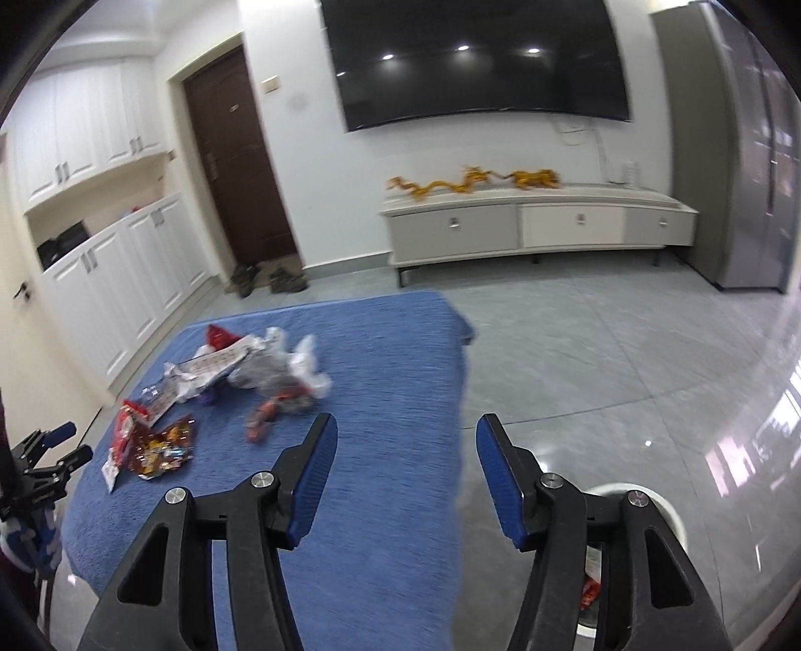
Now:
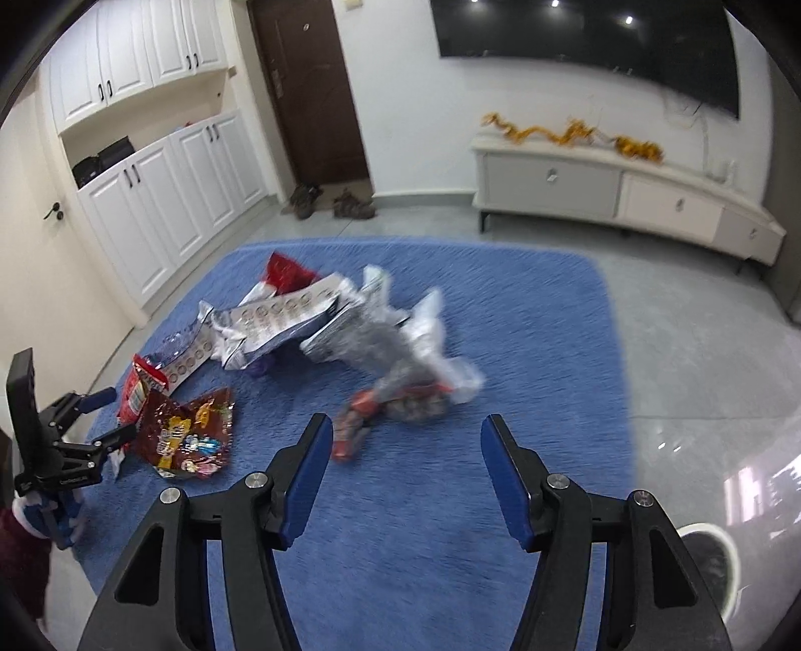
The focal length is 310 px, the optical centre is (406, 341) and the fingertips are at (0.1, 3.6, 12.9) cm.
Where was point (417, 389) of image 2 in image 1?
[294, 393]
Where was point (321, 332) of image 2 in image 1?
[240, 368]
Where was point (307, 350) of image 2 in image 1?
[232, 379]
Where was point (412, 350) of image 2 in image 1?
[292, 373]
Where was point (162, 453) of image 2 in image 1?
[146, 465]
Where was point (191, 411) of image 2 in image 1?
[165, 434]
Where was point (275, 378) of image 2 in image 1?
[218, 406]
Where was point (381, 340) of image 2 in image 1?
[278, 370]
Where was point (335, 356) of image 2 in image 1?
[252, 383]
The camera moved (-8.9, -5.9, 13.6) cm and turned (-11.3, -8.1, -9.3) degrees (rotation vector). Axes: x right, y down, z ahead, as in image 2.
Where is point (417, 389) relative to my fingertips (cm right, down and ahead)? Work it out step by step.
Same point in image 1: (294, 393)
Lens distortion: too large to triangulate
Depth by eye ≈ 21.3 cm
Right of the camera = (x - centre x) * depth / focal length = (417 - 406) * 21.3 / 310 = 0.8 cm
Down from the camera = (y - centre y) * depth / focal length = (389 - 341) * 21.3 / 310 = 3.3 cm
Offset = (right, down, depth) - fingertips = (0.8, 3.3, 21.3) - (0.1, 3.6, 12.9) = (0.7, -0.3, 8.4) cm
Is that point where the fingertips would close? no
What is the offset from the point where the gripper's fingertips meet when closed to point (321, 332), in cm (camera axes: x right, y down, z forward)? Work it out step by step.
Same point in image 1: (240, 368)
Lens distortion: large, but it mostly cancels out here
Without the rotation = (240, 368) rotated by (11.3, 8.1, 9.3) degrees = (294, 285)
Disparity in y = 285 - 332 = -47 px
Pixels from centre = 285 - 341 = -56 px
Depth = (focal length * move down - pixels from centre * move ahead) / disparity = (310 * (-5.9) - (-56) * 13.6) / (-47) = (-1829 - (-761.6)) / (-47) = -1067.4 / (-47) = 22.7 cm
Right of the camera ≈ -6.4 cm
Down from the camera ≈ -0.7 cm
Offset = (right, down, depth) - fingertips = (-6.4, -0.7, 22.7) - (0.1, 3.6, 12.9) = (-6.5, -4.3, 9.8) cm
Is that point where the fingertips would close? no
